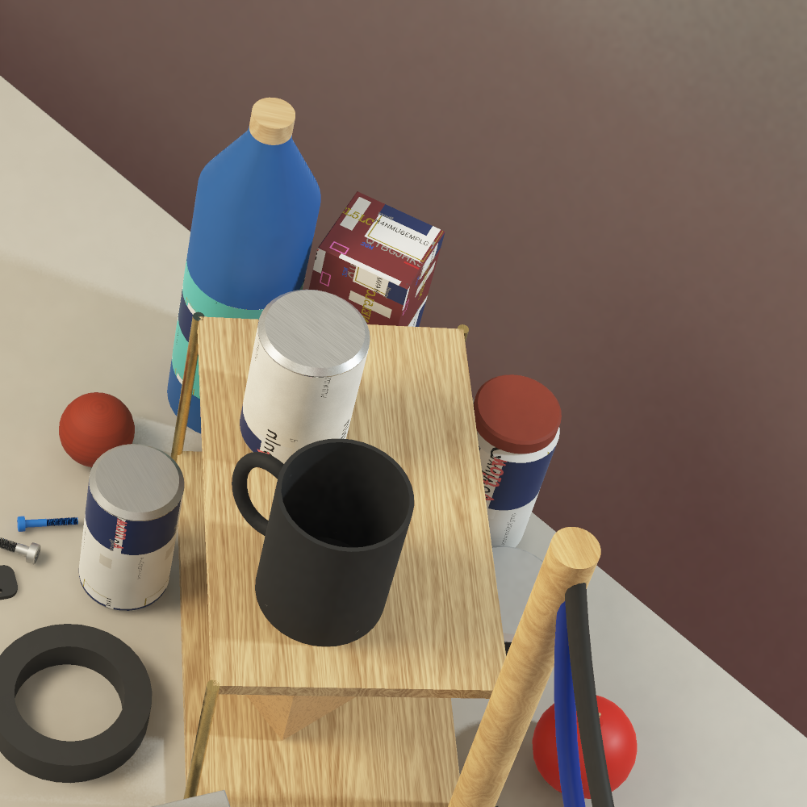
dist the spot at pixel 216,758 to the ball at 94,427 (meters) ... 0.3
depth at the jar at 514,449 (meters) ... 1.6
estimated depth of the spot at pixel 629,771 (meters) ... 1.6
